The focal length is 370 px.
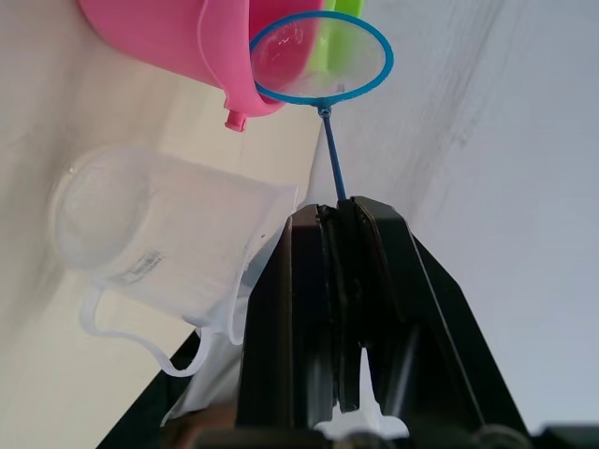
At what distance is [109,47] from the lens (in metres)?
0.201

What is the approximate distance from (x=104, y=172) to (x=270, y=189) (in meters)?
0.107

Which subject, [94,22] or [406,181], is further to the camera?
[406,181]

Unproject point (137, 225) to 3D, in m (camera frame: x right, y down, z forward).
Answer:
(-0.093, 0.003, 0.210)

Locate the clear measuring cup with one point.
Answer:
[160, 243]

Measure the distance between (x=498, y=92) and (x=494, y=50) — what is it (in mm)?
76

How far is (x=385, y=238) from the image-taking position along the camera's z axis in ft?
0.223

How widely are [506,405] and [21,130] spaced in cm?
21.7

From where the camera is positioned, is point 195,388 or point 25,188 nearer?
point 25,188

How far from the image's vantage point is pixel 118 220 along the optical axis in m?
0.217

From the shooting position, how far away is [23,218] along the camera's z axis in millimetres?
191

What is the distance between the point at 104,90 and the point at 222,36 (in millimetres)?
85

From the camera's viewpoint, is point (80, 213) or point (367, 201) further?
point (80, 213)

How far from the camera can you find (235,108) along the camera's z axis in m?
0.191

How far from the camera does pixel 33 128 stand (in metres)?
0.180

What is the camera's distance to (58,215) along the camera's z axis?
20.9 cm

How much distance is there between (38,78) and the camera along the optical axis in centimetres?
17.4

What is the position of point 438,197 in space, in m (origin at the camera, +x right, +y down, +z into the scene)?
(0.312, -0.051, 0.828)
